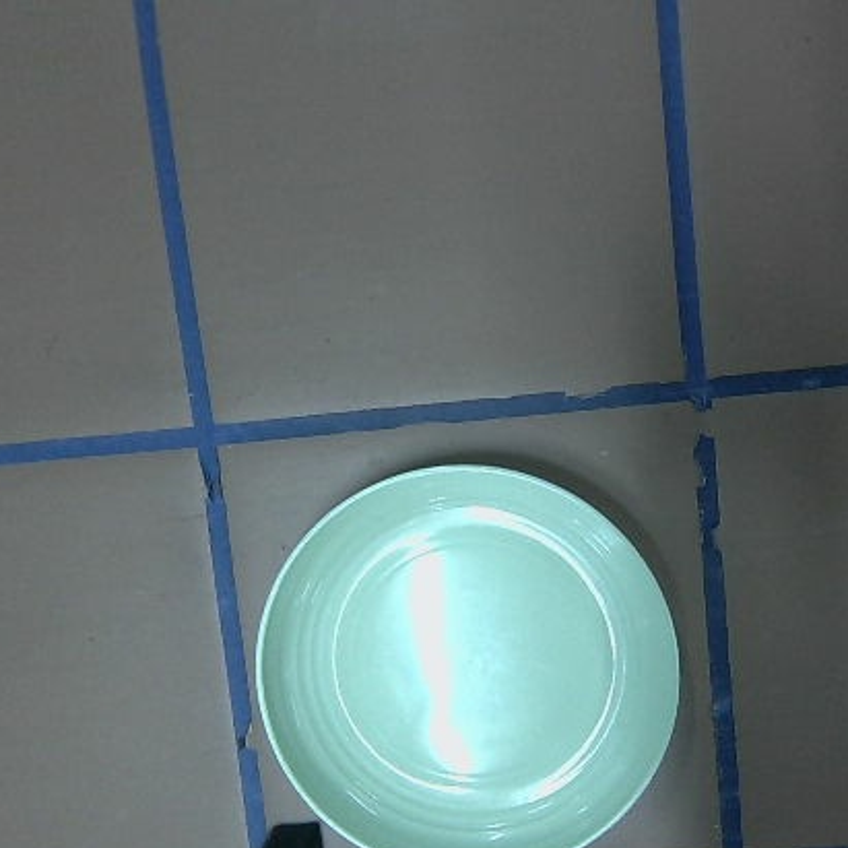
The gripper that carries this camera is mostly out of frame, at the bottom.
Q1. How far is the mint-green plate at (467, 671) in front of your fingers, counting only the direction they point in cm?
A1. Approximately 31.6cm

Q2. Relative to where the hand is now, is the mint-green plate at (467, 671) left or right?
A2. Left

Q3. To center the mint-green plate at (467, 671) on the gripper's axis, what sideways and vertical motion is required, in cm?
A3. Left by 4.6cm, down by 6.4cm

